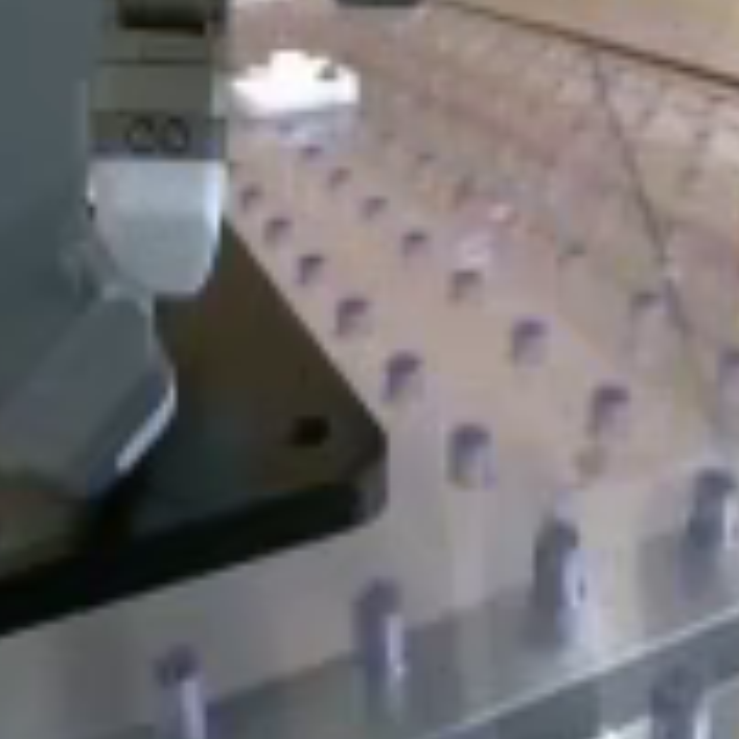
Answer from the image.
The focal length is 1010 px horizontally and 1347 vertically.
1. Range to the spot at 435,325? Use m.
0.187
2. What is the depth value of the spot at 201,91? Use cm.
16.3
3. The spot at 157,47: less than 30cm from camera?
Yes.
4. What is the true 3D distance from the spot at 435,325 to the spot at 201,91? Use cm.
5.5
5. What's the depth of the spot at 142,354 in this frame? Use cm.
12.4
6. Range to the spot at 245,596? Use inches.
5.0
